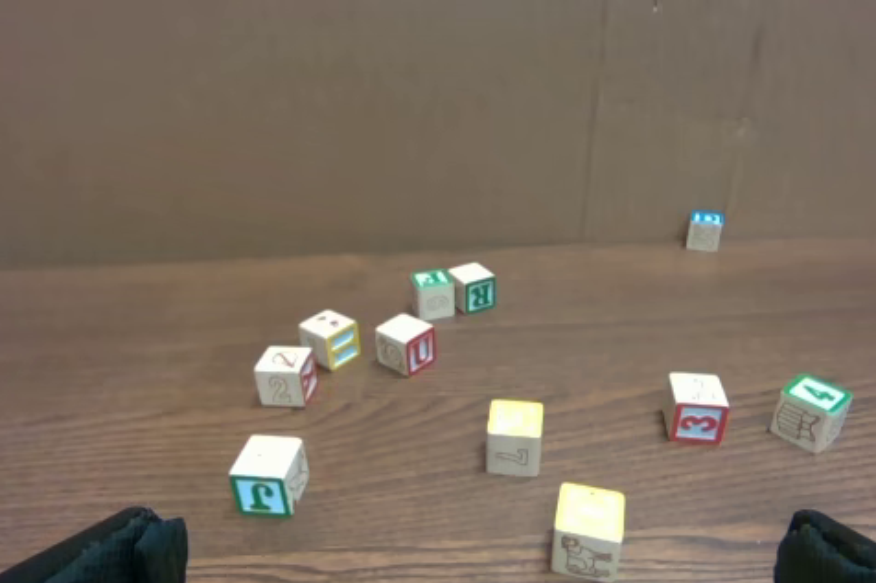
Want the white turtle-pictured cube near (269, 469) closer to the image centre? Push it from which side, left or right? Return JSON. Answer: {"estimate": "left"}
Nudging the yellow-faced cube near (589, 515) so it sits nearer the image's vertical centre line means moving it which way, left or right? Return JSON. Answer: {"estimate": "left"}
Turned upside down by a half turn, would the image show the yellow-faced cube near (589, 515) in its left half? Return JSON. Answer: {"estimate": "yes"}
